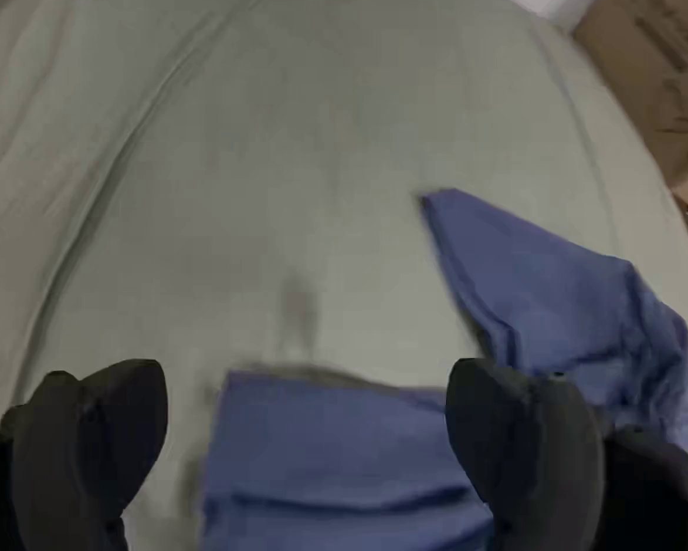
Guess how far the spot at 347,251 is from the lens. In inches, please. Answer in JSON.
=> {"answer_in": 8.2}
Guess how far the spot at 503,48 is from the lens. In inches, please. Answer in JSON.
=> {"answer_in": 16.6}
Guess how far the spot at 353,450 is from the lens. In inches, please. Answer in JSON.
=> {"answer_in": 6.7}
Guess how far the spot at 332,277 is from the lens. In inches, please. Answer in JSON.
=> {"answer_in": 7.9}
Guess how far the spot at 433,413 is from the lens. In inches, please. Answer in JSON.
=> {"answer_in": 7.5}
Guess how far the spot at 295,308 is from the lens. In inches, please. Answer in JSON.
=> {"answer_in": 7.4}
